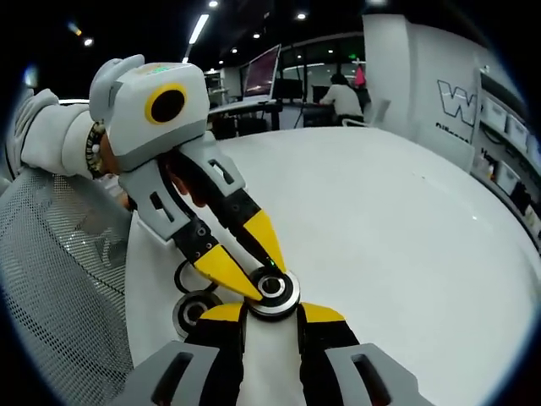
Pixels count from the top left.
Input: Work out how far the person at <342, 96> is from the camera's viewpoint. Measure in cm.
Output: 157.8
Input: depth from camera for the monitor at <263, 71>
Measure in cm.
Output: 54.8
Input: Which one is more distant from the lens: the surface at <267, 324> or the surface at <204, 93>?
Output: surface at <267, 324>
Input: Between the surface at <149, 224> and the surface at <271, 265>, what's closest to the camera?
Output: surface at <149, 224>
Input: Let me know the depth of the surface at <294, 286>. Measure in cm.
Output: 12.2
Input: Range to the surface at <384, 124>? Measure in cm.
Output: 155.9
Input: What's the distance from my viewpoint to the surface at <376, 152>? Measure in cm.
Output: 44.5
